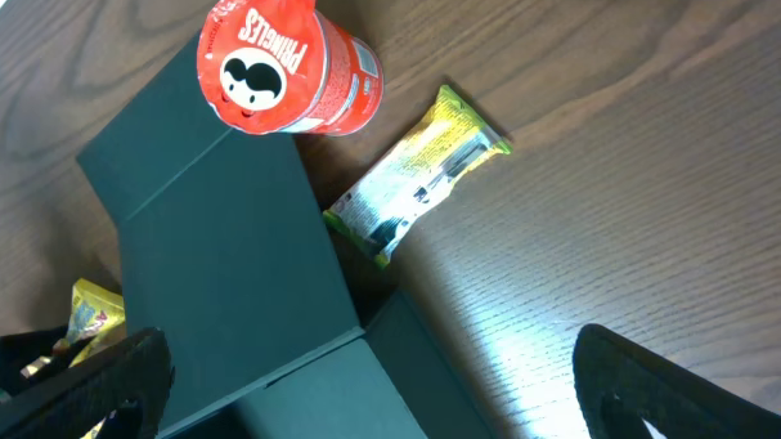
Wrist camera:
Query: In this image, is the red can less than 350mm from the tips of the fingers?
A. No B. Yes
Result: B.
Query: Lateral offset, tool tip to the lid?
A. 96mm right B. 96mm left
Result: B.
